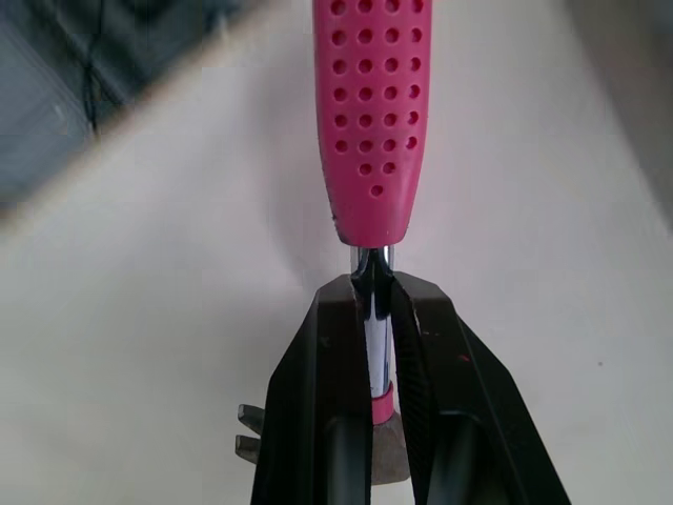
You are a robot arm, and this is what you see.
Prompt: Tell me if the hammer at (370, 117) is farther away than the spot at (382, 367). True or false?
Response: false

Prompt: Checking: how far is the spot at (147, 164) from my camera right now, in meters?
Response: 0.107

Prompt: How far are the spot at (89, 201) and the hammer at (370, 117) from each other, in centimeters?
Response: 8.1

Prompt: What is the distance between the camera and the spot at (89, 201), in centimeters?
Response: 11.0

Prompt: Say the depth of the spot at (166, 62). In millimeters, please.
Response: 101

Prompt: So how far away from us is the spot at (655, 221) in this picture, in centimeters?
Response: 11.7

